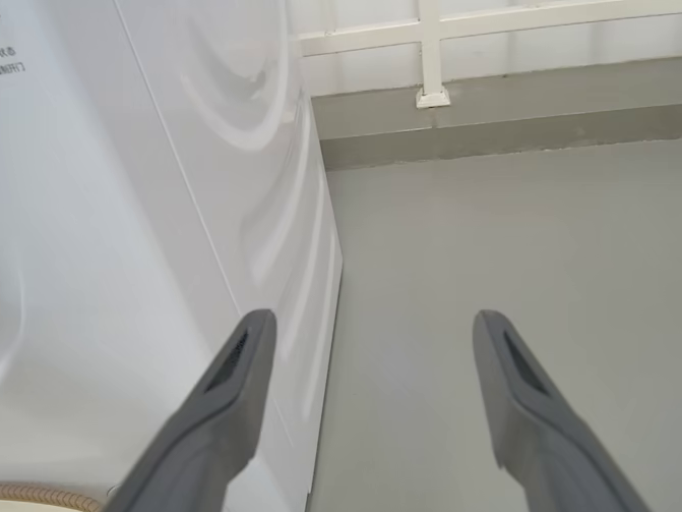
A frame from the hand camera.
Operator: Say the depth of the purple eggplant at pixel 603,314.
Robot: Not in frame
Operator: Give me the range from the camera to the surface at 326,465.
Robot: About 55.9 cm
